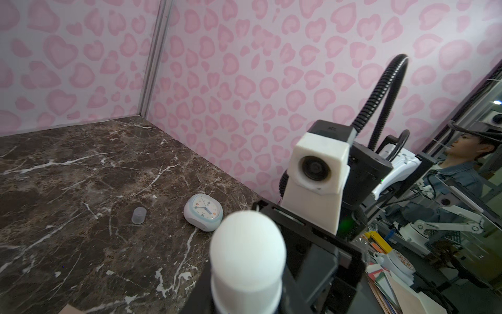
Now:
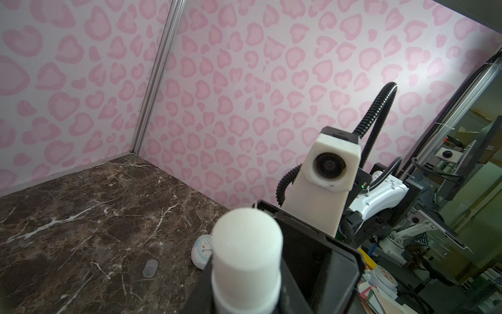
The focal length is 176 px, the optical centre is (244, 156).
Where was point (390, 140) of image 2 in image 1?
[422, 103]
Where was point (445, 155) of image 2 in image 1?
[495, 119]
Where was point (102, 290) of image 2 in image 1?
[88, 227]
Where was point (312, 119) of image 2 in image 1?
[328, 78]
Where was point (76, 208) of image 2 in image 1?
[74, 155]
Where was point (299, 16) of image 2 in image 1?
out of view
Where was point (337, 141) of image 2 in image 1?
moved
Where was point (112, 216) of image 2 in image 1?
[108, 166]
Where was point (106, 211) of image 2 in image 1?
[103, 161]
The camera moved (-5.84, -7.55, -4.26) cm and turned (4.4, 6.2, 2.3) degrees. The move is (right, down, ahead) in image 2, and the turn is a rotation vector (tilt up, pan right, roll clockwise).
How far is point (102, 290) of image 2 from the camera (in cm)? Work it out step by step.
Match in image 1: (88, 227)
Lens distortion: small, but non-square pixels can throw off triangulation
Depth by eye: about 34.0 cm
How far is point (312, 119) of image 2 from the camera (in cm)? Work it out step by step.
Match in image 1: (328, 78)
Lens distortion: small, but non-square pixels can throw off triangulation
Depth by eye: about 69.2 cm
